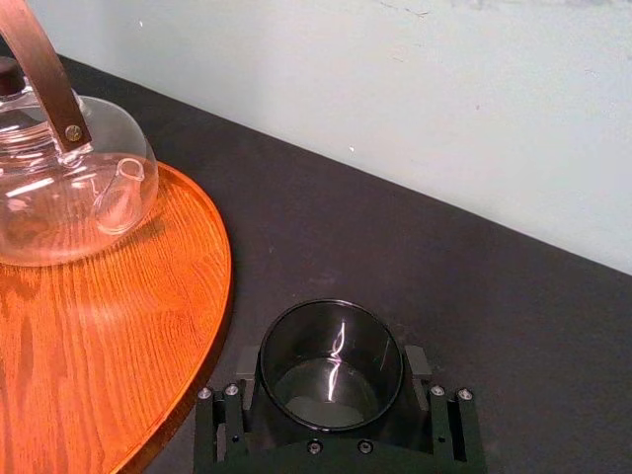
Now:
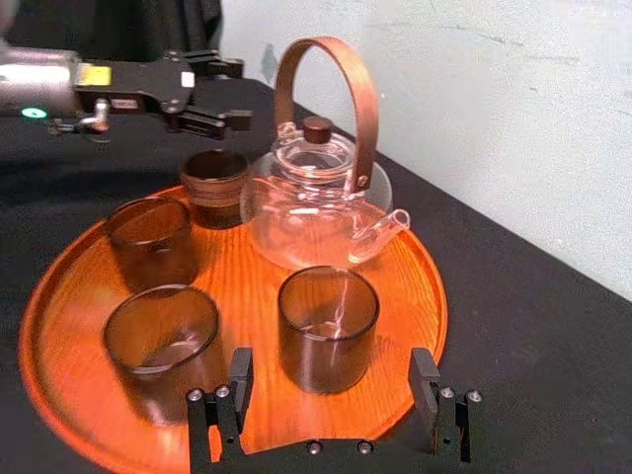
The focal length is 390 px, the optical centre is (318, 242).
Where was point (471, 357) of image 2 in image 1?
[267, 301]
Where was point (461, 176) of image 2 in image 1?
[246, 101]
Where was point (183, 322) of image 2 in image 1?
out of view
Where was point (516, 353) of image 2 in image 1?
[314, 279]
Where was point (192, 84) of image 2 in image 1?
out of view
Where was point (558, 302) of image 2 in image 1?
[354, 213]
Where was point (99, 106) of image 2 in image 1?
out of view
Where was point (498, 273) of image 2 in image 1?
[293, 198]
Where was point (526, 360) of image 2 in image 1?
[324, 285]
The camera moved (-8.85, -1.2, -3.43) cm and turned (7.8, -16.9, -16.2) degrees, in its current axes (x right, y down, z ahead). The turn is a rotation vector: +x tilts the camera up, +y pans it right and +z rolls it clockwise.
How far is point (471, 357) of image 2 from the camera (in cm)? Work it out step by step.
Same point in image 1: (267, 301)
Lens distortion: small
Without the rotation = (267, 301) rotated by (-7.8, 16.9, 16.2) degrees = (359, 356)
Parallax in x = 359 - 471 = -112 px
Pixels from centre = 359 - 318 = 41 px
Depth = (focal length * move right - pixels from centre * move ahead) / parallax = (390 * (-8.85) - 41 * (-3.43)) / (-112) = (-3451.5 - (-140.63)) / (-112) = -3310.87 / (-112) = 29.6 cm
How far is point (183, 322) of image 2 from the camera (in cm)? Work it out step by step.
Same point in image 1: out of view, so can't triangulate
Depth ~ 27.4 cm
